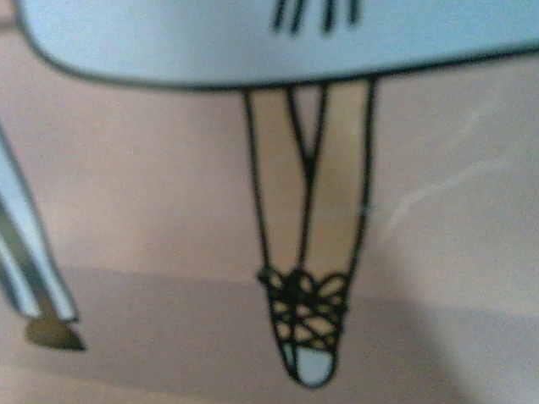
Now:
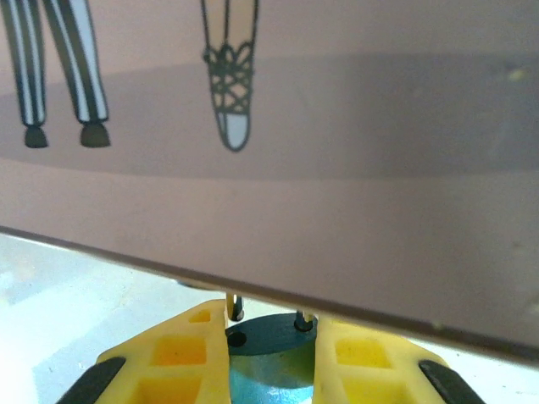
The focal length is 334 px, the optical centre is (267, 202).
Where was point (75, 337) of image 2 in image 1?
out of view
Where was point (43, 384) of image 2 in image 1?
out of view
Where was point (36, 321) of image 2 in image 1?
out of view
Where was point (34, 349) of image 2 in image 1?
out of view
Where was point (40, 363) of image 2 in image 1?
out of view
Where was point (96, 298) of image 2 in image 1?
out of view
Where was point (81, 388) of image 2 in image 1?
out of view
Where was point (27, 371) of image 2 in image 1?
out of view
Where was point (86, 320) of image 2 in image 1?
out of view
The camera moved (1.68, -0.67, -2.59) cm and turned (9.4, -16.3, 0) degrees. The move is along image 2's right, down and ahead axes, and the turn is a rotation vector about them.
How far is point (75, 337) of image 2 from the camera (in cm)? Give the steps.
Same point in image 1: out of view, so can't triangulate
Depth ≈ 23.7 cm
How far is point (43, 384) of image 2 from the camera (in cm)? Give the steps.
Same point in image 1: out of view, so can't triangulate
Depth ≈ 28.5 cm
